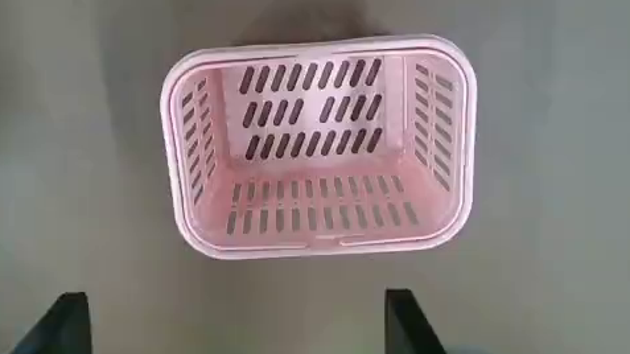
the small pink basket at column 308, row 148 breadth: 27.3 centimeters
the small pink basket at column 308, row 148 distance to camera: 61.4 centimeters
